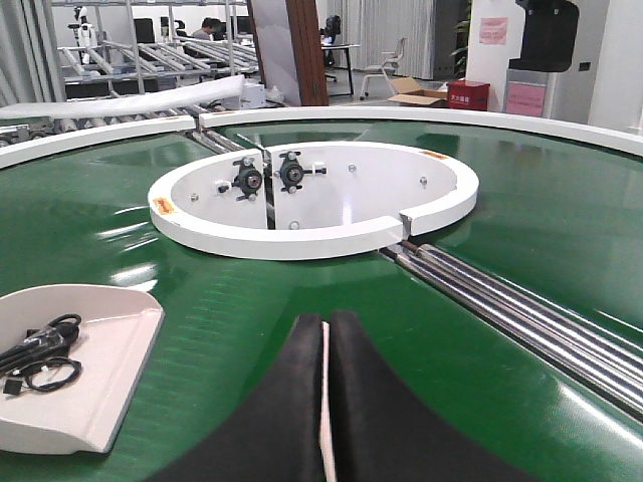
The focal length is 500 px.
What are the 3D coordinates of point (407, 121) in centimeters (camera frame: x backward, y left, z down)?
(-168.7, -28.8, -35.1)

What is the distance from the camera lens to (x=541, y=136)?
1.433m

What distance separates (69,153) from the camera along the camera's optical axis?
1.358 meters

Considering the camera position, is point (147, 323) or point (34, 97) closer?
point (147, 323)

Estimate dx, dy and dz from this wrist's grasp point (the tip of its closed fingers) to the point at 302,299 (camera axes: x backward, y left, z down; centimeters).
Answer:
(-51.7, 2.5, 6.8)

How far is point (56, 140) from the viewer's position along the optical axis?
133.1cm

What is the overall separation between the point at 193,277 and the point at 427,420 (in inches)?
25.70

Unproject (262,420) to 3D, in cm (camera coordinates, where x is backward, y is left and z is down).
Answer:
(-7.3, 0.9, 2.9)

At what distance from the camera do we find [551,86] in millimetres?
3164

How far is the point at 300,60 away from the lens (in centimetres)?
207.8

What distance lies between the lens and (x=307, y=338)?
3.93 inches

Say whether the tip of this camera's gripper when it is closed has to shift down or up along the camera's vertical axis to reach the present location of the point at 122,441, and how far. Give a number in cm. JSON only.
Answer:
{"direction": "down", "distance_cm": 15.8}

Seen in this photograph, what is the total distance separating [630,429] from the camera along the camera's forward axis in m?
0.432

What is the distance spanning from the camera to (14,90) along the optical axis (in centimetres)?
230.8

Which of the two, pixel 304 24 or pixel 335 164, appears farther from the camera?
pixel 304 24

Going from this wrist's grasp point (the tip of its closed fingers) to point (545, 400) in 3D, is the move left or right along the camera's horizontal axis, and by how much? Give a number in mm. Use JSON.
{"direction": "right", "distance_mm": 207}

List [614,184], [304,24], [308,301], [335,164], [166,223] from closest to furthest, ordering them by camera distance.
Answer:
[308,301]
[166,223]
[614,184]
[335,164]
[304,24]

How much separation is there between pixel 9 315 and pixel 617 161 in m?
1.239

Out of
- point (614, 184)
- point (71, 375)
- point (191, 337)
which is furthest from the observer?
point (614, 184)

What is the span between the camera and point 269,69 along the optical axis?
2371mm

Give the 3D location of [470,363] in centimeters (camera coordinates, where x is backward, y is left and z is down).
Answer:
(-51.7, -15.3, 14.4)

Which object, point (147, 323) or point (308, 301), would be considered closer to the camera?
point (147, 323)

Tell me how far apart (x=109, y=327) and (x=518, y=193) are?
782 mm

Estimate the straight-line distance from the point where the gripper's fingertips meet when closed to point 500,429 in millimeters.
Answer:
382

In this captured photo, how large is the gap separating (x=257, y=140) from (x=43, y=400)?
3.618 feet

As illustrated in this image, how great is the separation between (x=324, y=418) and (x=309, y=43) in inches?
83.01

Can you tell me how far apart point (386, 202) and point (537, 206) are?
369 mm
